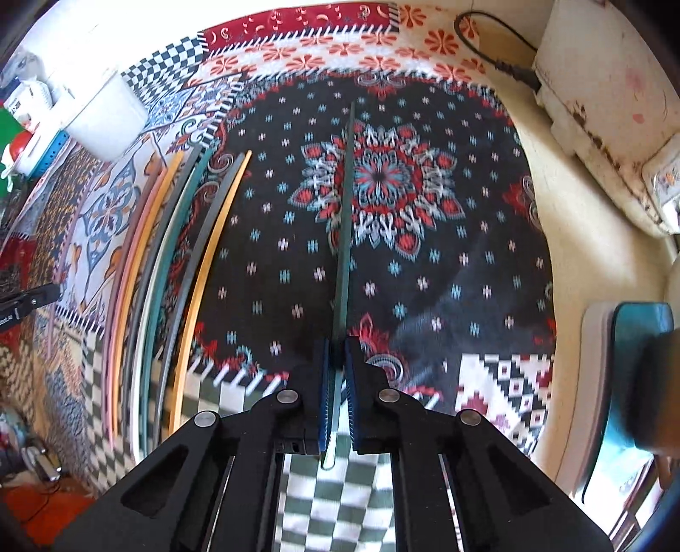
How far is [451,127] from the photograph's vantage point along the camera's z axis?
0.506 ft

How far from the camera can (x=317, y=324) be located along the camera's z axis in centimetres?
13.1

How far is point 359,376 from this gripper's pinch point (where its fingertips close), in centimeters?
4.6

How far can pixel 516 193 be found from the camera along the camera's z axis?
0.14 metres

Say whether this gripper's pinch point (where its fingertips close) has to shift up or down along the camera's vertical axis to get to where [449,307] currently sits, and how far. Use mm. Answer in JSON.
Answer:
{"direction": "up", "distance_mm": 23}

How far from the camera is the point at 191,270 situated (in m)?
0.14

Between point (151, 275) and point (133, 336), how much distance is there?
44mm

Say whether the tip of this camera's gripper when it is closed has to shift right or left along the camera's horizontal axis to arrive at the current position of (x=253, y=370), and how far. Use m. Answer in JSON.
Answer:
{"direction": "left", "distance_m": 0.042}

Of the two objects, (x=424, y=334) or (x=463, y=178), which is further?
(x=463, y=178)

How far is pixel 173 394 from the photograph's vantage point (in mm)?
126

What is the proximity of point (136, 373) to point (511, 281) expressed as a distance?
0.24 meters

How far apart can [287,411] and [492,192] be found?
164mm

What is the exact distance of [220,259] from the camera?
0.480 feet

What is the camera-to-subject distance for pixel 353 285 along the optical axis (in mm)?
133

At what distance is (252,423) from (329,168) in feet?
0.47

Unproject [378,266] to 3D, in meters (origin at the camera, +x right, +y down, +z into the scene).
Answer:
(0.024, -0.008, 0.134)

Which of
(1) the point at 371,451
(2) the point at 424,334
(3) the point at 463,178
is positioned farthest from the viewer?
(3) the point at 463,178

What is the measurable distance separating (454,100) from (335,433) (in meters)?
0.25

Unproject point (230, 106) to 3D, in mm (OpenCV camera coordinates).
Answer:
(-92, -158, 187)

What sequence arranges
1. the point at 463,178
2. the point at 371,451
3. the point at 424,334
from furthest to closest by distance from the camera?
the point at 463,178
the point at 424,334
the point at 371,451

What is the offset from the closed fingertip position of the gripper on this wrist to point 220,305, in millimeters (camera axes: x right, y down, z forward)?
(-65, -22, 10)

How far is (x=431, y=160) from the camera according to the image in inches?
5.81

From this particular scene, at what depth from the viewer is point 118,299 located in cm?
14.6

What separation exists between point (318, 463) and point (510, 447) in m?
0.10

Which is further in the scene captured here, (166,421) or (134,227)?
(134,227)

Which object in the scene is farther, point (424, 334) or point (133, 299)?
point (133, 299)

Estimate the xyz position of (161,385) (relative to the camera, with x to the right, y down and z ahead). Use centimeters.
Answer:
(-10.6, 6.5, 12.9)
